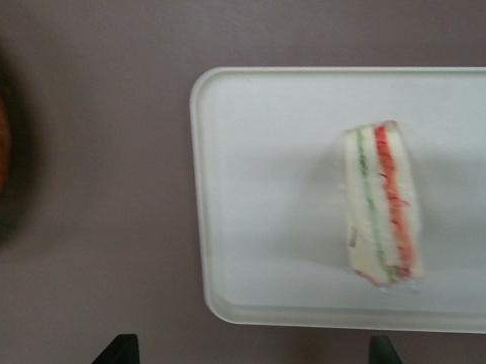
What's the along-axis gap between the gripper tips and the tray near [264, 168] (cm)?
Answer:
23.0
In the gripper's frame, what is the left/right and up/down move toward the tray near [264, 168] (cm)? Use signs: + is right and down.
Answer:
[-0.8, -6.0]
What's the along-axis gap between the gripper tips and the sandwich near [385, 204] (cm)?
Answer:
18.2
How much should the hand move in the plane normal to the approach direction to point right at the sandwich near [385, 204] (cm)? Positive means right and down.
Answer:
[9.9, -3.1]
